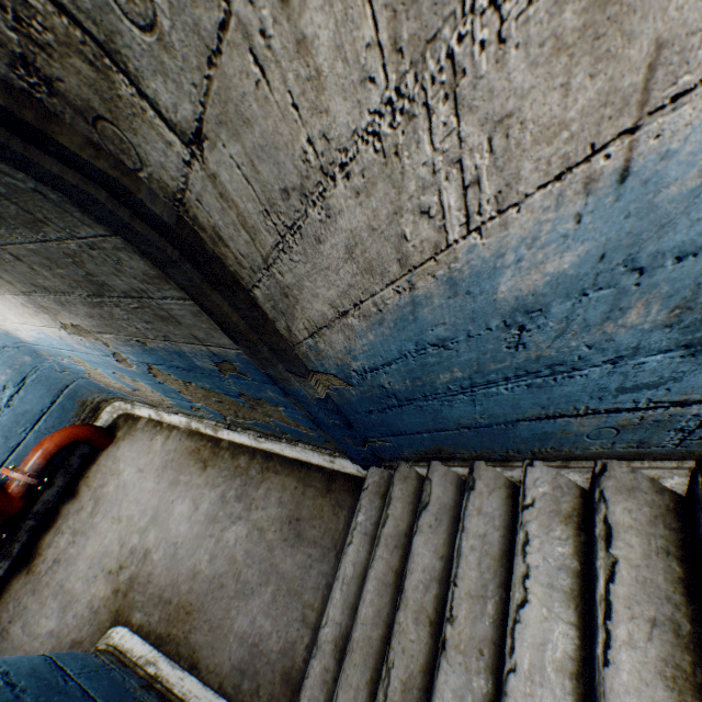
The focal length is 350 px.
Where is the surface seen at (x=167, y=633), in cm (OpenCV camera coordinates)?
(-134, 206, 256)

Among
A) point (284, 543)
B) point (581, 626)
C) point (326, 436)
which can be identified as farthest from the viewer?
point (284, 543)

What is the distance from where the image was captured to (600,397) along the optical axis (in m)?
1.04

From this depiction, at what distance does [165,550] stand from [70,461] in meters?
1.74

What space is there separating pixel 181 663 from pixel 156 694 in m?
0.28

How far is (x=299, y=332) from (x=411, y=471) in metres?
1.40

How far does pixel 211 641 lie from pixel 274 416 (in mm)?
1620

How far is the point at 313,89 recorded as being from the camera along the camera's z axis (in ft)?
1.93

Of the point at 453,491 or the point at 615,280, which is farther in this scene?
the point at 453,491

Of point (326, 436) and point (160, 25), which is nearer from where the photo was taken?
point (160, 25)

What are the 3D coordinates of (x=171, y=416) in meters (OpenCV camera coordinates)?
(-1.87, 0.68, 3.66)

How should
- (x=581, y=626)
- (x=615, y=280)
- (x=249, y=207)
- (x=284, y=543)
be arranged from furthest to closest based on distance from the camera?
(x=284, y=543) → (x=581, y=626) → (x=249, y=207) → (x=615, y=280)

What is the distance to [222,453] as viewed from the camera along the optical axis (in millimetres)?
3320

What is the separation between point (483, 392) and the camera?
4.07 feet

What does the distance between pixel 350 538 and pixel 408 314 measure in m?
1.90

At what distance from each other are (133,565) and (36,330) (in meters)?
2.05

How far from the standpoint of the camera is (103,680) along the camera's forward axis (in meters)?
2.08

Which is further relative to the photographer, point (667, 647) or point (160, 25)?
point (667, 647)

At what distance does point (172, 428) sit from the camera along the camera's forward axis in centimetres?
372

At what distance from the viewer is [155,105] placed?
2.21 ft

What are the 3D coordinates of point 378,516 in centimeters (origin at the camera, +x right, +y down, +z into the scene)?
(19, 110, 235)

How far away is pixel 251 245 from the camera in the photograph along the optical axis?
0.98 meters

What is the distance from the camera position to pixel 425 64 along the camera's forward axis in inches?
20.2
